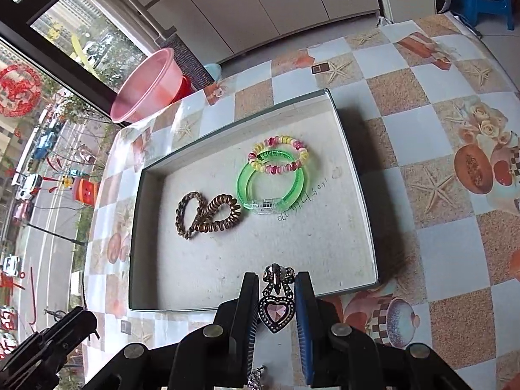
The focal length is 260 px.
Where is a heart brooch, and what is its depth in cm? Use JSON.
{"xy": [277, 308], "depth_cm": 12.2}
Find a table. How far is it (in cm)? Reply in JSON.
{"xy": [472, 249], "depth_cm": 18.0}
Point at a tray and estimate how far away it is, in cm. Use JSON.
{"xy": [360, 198], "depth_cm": 22.0}
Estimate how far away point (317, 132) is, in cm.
28.6
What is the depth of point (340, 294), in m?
0.201
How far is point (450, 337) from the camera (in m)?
0.166
